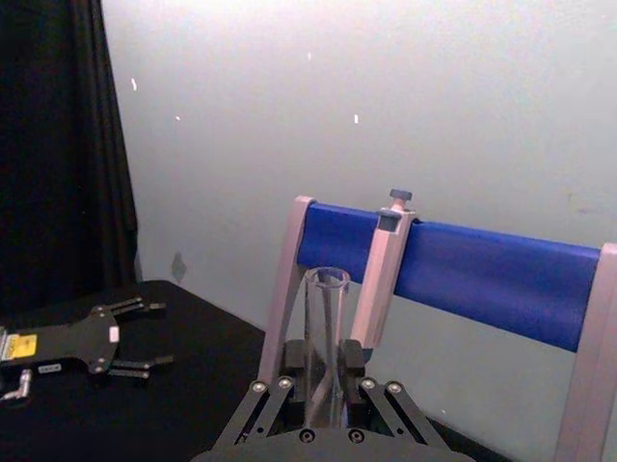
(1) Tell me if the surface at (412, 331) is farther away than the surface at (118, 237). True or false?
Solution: false
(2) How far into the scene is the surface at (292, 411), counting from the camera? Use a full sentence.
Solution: The distance between the lens and the surface at (292, 411) is 0.133 meters.
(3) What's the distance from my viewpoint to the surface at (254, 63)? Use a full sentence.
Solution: The depth of the surface at (254, 63) is 0.585 meters.
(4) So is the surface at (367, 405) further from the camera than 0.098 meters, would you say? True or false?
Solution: true
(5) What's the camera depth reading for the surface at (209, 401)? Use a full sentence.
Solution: The distance between the lens and the surface at (209, 401) is 0.497 meters.
